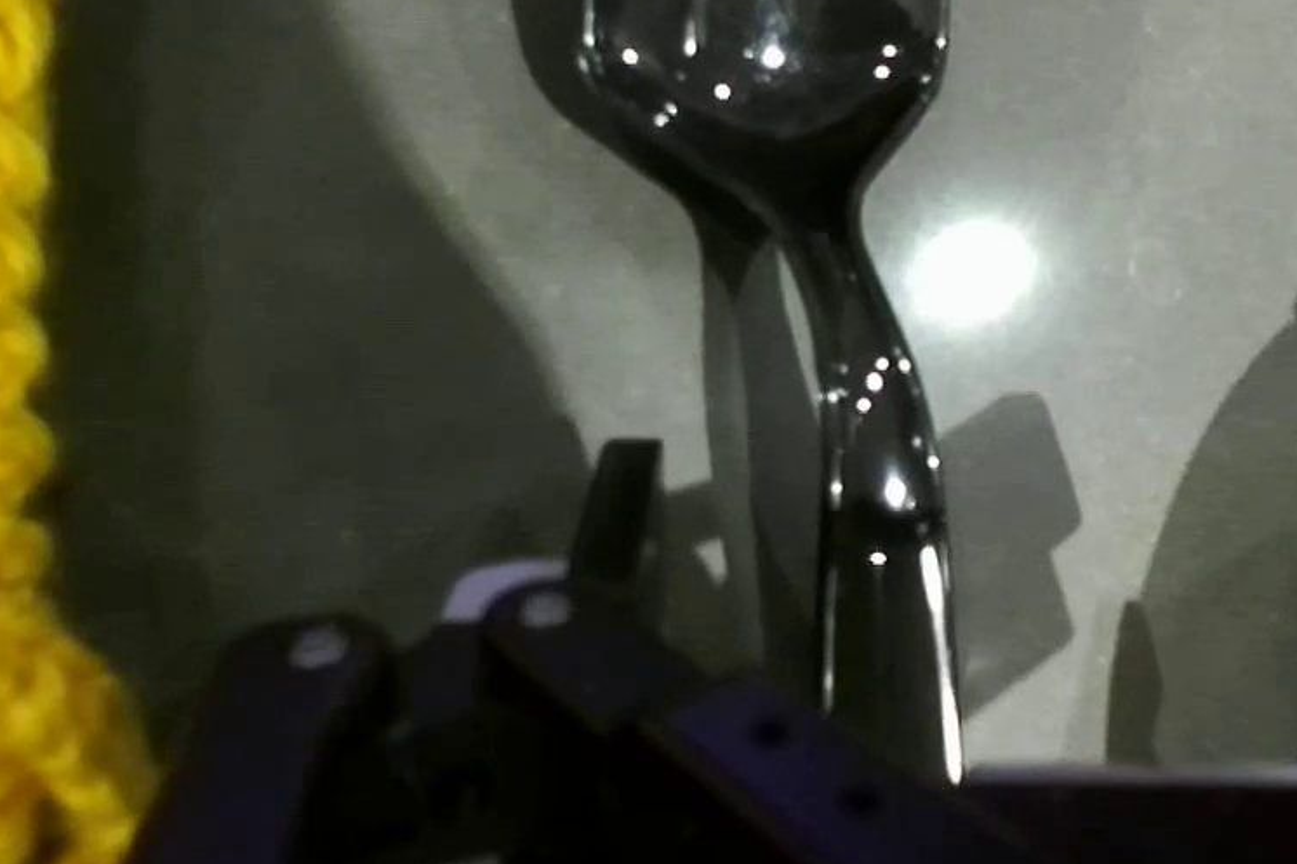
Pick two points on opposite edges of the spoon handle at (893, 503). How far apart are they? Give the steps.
Actual size ≈ 1.6 cm
Edge pixels: (824, 508), (943, 501)
Size in pixels = √((943 - 824)² + (508 - 501)²) = 119 px
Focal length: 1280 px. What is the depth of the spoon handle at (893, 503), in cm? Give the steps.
Depth = focal length · actual size / size in pixels = 1280 · 1.6 / 119 = 17.2 cm
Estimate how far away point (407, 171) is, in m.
0.171
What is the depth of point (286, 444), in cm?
15.8
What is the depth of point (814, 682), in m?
0.166
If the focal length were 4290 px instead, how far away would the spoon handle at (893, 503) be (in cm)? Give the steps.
Depth = focal length · actual size / size in pixels = 4290 · 1.6 / 119 = 57.7 cm
